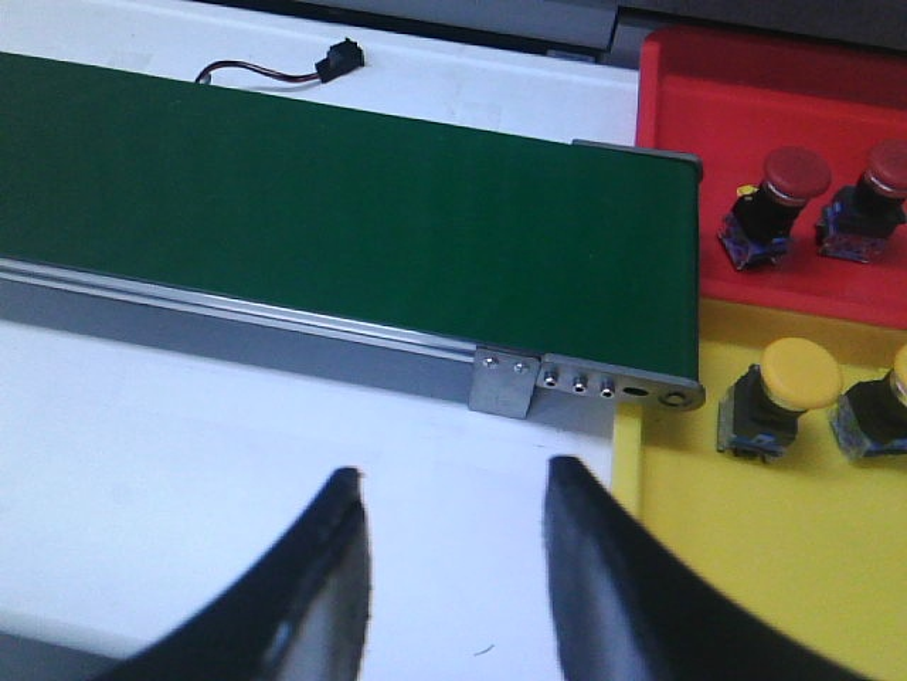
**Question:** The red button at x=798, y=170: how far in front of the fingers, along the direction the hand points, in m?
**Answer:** 0.315

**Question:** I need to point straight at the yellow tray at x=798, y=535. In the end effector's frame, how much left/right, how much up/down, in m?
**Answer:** 0.179 to the right; 0.162 down

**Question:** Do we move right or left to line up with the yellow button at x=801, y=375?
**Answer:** right

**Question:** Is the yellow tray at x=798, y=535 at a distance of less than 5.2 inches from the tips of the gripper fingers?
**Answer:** No

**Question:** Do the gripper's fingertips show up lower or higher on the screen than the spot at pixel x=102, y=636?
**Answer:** Higher

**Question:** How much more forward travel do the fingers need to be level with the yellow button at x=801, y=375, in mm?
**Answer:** 209

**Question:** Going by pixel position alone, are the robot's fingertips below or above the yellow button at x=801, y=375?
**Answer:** Below

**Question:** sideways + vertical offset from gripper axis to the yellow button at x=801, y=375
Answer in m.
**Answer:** 0.164 to the right; 0.070 down

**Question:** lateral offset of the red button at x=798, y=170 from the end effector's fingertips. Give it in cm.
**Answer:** 19.7 to the right

